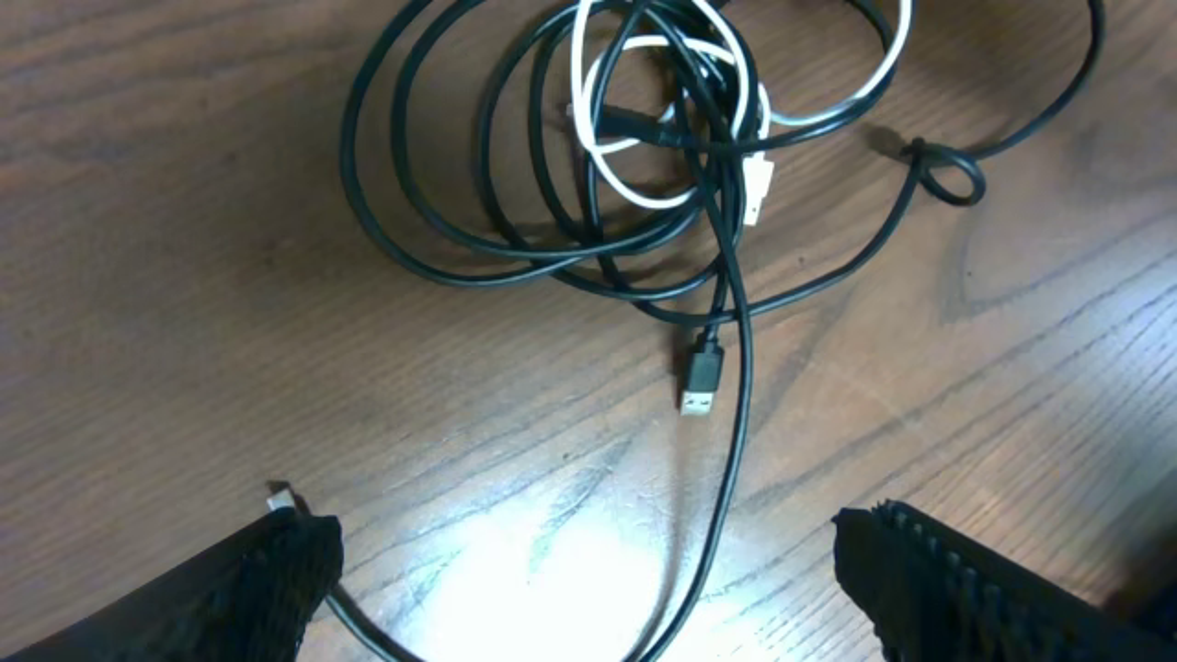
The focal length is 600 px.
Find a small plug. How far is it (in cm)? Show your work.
Pixel: (705, 365)
Edges: (695, 415), (710, 339)
Span in the image = sqrt((710 - 695)**2 + (415 - 339)**2) = 77 px
Real span ~ 3.1 cm
Distance from the camera = focal length * real span / span in the image = 600 * 3.1 / 77 = 24.2 cm
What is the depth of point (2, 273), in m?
0.196
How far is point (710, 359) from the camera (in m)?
0.235
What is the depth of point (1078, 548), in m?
0.274
